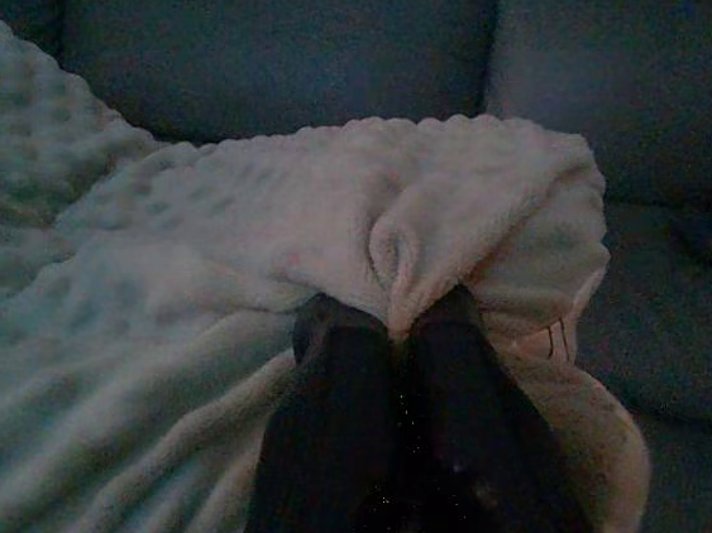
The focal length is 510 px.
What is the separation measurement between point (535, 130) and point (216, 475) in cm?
13.6

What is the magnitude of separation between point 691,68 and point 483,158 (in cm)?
55.0

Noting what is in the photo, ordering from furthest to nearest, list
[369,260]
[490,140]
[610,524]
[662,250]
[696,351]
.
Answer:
[662,250], [696,351], [490,140], [369,260], [610,524]

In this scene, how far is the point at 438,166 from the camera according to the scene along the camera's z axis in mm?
138

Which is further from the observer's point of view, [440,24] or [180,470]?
[440,24]

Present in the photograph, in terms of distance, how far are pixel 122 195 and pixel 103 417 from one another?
121 mm

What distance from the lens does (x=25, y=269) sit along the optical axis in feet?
0.477

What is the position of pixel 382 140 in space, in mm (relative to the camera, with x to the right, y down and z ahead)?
(8, -38, 152)

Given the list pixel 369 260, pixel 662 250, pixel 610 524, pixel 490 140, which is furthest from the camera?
pixel 662 250

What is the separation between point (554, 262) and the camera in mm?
117

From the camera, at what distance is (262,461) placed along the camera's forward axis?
0.062 meters

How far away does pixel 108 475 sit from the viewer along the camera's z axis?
89mm

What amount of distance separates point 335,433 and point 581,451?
0.042m

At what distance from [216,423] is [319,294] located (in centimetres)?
3.0

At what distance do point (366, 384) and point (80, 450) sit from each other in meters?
0.057

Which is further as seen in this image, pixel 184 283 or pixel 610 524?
pixel 184 283

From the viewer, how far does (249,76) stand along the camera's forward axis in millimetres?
604

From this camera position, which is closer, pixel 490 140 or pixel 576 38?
pixel 490 140

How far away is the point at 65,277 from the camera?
0.132 m

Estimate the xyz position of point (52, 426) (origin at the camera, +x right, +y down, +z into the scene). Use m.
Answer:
(-0.057, 0.030, 0.093)

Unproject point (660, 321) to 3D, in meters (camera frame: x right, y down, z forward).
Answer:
(0.260, 0.047, 0.437)

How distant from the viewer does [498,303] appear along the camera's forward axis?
0.341 feet

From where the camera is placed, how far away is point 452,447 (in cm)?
6.0
